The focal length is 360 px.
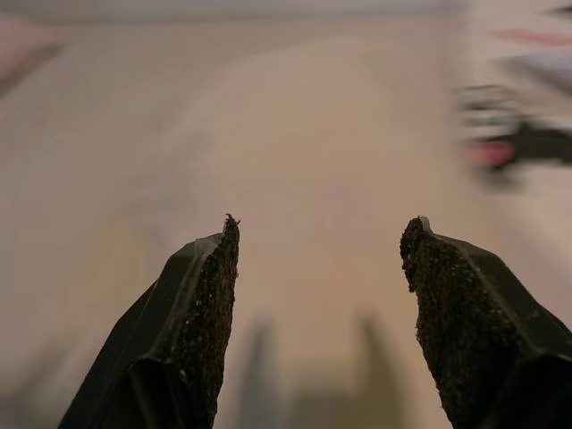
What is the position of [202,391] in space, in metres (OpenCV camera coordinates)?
(-0.015, 0.034, 0.069)

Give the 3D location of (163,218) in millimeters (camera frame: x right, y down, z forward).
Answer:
(-96, 5, 291)

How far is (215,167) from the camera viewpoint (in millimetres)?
291

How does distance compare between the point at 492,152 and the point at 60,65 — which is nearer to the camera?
the point at 492,152

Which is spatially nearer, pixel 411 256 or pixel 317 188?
pixel 411 256

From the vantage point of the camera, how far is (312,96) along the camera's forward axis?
0.336 metres

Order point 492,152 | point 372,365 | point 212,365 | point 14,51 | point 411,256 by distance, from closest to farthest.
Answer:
point 212,365, point 411,256, point 372,365, point 492,152, point 14,51

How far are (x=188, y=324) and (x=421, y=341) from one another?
60 mm

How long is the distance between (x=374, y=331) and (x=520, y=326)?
0.460 ft

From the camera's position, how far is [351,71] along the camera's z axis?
0.371m

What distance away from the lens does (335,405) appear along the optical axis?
17.4 centimetres

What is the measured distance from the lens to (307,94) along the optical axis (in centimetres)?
33.9

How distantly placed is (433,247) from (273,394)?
13.0 centimetres

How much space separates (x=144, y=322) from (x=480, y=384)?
6.2 cm

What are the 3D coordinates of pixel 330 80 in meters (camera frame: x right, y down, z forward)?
(0.045, -0.129, 0.356)

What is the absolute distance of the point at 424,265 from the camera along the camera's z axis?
0.308 ft

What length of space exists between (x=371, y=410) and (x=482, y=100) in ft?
1.507

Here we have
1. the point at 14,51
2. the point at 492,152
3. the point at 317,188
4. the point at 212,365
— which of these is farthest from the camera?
the point at 14,51

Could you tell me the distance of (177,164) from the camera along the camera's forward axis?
12.42 inches

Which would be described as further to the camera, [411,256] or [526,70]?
[526,70]

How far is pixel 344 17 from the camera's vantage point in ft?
2.746

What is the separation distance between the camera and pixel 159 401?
2.46 inches

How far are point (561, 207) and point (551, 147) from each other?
0.092 m
